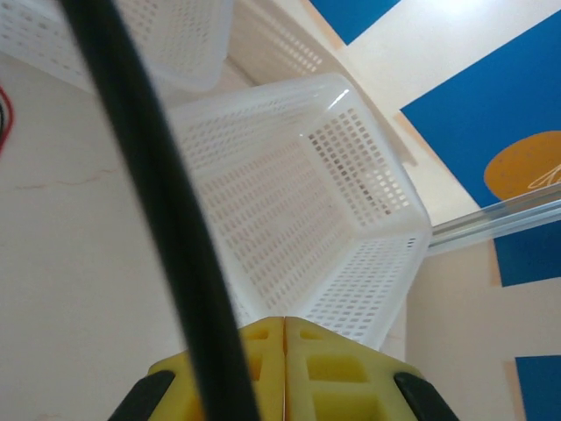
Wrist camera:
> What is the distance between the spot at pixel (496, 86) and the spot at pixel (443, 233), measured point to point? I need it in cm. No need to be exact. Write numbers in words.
Twenty-nine centimetres.
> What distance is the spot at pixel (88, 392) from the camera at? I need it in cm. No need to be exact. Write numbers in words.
Twenty-five centimetres.
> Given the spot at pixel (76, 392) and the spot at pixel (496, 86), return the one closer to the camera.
The spot at pixel (76, 392).
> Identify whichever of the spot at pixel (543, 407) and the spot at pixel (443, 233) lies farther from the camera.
The spot at pixel (443, 233).
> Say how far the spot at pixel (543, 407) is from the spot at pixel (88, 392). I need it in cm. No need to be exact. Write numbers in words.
Fifty centimetres.
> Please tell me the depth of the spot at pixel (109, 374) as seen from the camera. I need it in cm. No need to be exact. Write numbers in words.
Twenty-six centimetres.
